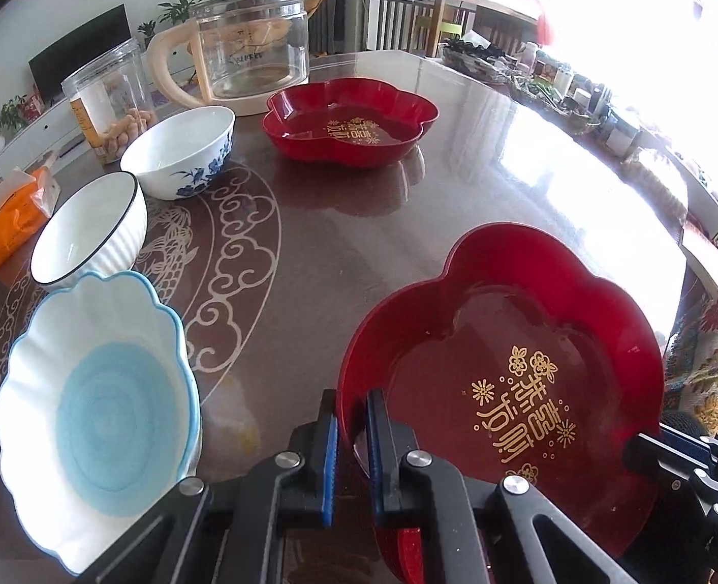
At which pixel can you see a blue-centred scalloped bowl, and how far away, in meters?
(98,407), 0.140 meters

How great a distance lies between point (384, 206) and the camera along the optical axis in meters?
0.252

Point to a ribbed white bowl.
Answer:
(88, 229)

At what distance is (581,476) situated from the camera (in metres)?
0.116

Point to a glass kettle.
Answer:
[251,35]

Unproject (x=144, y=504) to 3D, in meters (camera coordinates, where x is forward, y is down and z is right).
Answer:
(0.114, 0.116, -0.121)

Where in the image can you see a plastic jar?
[108, 107]

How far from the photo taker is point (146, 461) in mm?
128

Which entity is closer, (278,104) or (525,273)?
(525,273)

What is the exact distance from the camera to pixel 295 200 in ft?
0.826

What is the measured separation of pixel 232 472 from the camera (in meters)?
0.140

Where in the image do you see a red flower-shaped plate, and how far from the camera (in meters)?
(500, 376), 0.146 meters

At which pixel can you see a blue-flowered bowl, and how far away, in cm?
[180, 147], 25.5 cm

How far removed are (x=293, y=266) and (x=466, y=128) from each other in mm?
298

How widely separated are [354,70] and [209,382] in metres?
0.539

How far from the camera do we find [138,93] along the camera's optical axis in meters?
0.269

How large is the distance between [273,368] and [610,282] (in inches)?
8.02

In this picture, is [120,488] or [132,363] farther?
[132,363]

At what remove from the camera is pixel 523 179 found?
295 mm

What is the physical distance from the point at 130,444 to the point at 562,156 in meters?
0.553

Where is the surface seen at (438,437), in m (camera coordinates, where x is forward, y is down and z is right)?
(0.133, 0.067, 0.038)

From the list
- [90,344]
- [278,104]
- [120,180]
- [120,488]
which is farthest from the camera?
[278,104]

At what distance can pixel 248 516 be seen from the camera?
52 millimetres
